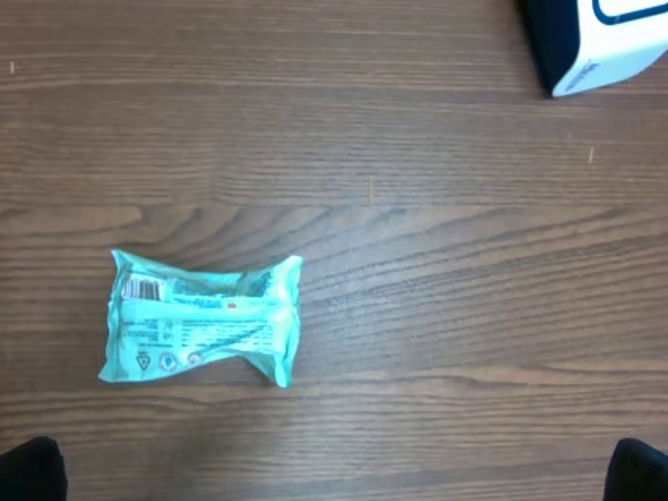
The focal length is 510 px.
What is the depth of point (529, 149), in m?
0.40
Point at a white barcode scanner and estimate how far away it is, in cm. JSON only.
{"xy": [600, 38], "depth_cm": 34.7}
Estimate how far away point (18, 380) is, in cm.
33.0
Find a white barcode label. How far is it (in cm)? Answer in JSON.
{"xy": [141, 286], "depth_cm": 32.2}
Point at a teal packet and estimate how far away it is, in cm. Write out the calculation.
Pixel: (190, 318)
Edge pixels: (108, 315), (299, 322)
Size in pixels = √((299 - 108)² + (322 - 315)²) = 191 px
True size ≈ 12.3 cm
Depth = focal length × true size / size in pixels = 510 × 12.3 / 191 = 32.8 cm
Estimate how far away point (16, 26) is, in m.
0.35
